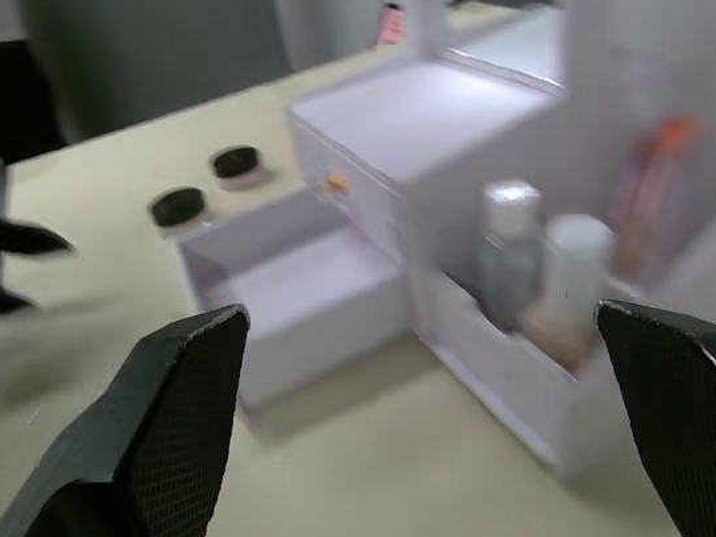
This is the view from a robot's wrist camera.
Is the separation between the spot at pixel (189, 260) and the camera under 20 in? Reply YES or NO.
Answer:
YES
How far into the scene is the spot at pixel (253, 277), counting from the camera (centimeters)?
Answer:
40.4 cm
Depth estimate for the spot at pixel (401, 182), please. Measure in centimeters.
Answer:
26.2 cm
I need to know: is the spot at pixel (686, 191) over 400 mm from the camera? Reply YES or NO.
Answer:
NO
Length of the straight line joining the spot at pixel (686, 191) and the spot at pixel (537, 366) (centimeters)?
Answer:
13.2 cm
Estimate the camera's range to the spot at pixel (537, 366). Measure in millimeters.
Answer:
226 mm
